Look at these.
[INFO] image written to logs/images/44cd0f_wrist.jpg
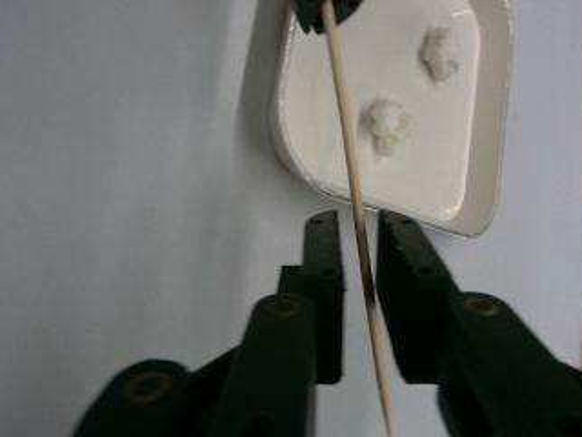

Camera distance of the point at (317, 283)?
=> 75 millimeters
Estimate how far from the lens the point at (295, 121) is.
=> 153 millimeters
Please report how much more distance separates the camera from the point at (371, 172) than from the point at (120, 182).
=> 57 millimeters
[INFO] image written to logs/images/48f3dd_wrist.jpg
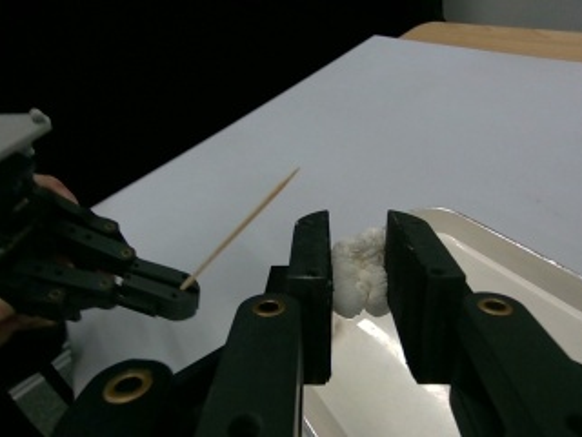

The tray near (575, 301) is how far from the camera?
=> 188 millimeters
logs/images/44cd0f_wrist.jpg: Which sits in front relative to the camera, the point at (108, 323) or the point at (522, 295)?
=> the point at (108, 323)
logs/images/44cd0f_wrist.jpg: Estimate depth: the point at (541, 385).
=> 49 millimeters
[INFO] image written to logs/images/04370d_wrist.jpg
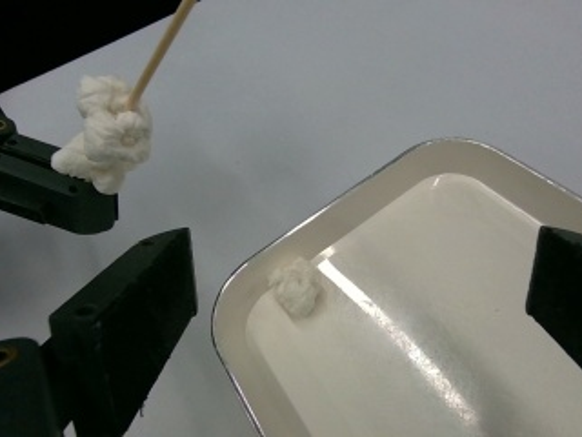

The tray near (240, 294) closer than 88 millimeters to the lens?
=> nope
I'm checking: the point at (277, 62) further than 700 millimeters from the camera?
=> nope
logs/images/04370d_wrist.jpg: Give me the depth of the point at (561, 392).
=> 125 millimeters
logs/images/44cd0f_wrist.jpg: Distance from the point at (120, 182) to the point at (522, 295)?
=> 274 millimeters
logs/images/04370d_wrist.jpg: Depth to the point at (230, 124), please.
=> 272 millimeters
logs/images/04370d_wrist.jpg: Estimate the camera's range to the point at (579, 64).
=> 219 millimeters
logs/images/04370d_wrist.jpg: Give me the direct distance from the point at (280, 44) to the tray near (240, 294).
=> 229 millimeters
